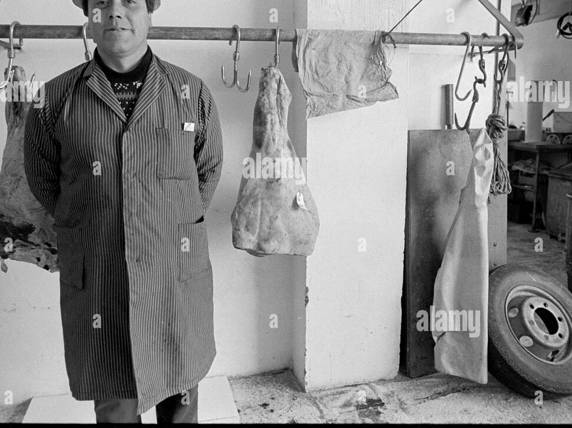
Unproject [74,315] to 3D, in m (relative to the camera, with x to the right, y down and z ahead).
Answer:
(-0.57, 0.27, 1.45)

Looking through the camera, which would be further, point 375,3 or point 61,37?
point 375,3

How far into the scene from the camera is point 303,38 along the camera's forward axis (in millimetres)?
1782

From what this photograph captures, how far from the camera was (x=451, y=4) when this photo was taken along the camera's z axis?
219 centimetres

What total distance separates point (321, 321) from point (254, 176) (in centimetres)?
68

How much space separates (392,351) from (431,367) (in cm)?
19

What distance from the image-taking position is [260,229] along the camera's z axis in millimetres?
1781

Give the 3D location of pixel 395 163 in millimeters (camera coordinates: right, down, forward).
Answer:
(423, -195, 2094)

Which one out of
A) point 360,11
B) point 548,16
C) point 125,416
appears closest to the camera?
point 125,416

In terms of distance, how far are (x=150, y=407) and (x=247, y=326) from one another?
80 centimetres

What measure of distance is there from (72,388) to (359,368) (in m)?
1.13

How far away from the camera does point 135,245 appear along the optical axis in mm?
1414

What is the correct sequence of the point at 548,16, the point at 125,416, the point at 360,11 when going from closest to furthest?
the point at 125,416, the point at 360,11, the point at 548,16

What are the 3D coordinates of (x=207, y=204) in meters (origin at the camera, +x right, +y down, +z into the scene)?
(-0.26, -0.03, 1.76)

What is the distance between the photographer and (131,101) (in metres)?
1.45

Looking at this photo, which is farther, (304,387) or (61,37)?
(304,387)

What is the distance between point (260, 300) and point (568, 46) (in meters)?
4.68

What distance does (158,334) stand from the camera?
146 centimetres

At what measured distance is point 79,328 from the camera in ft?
4.73

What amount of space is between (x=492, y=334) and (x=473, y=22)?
49.5 inches

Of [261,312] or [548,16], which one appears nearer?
[261,312]

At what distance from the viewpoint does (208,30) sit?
1684mm

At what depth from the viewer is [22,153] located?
5.40 ft
